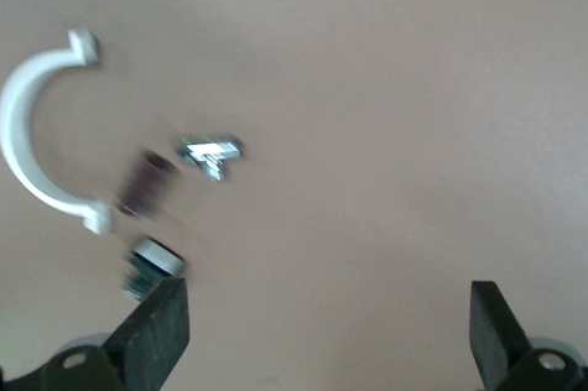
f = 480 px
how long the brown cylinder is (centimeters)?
6.3 cm
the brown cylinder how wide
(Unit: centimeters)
3.2 cm
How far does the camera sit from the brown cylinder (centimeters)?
47.1 cm
